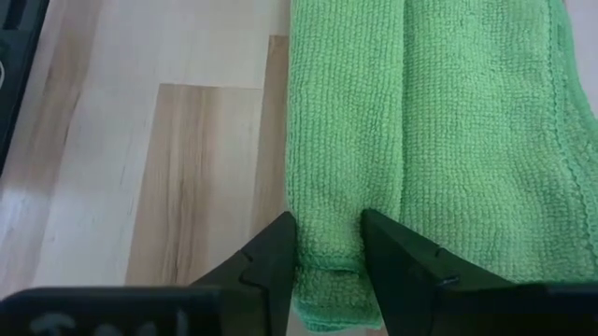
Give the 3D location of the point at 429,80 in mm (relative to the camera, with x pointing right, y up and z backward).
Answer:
(50, 34, -117)

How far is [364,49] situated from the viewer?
0.116m

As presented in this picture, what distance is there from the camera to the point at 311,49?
0.115m

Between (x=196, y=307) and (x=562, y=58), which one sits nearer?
(x=196, y=307)

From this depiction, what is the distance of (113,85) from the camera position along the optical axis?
0.117m

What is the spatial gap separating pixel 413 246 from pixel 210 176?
0.234ft

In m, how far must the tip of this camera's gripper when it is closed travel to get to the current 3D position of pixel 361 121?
0.037

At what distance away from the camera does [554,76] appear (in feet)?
0.392

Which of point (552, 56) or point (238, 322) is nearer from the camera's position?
point (238, 322)

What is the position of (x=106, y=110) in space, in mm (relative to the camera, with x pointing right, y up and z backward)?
(-74, 22, -114)

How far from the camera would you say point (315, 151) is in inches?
4.11

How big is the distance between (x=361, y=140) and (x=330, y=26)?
0.047 m

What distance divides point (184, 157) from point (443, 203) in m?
0.094

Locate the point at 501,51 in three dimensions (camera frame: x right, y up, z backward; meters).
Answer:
(0.082, 0.048, -0.124)

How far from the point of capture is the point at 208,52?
0.394ft

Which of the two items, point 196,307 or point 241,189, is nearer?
point 196,307

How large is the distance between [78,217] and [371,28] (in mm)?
128

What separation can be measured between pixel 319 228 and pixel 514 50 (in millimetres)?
109

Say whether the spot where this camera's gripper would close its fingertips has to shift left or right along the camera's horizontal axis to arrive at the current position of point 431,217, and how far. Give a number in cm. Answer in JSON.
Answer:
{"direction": "right", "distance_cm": 3.4}

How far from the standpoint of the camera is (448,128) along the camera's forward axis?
0.113 metres

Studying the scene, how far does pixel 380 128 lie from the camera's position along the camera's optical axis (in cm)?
10.9

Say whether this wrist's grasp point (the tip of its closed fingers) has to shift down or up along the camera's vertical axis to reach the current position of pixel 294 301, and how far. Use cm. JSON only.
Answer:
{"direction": "down", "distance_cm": 2.4}

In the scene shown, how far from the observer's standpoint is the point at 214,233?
0.344ft

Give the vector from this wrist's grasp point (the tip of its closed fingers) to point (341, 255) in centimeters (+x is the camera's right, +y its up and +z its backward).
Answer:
(0.2, -0.9, 1.3)

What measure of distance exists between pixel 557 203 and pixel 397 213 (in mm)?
58
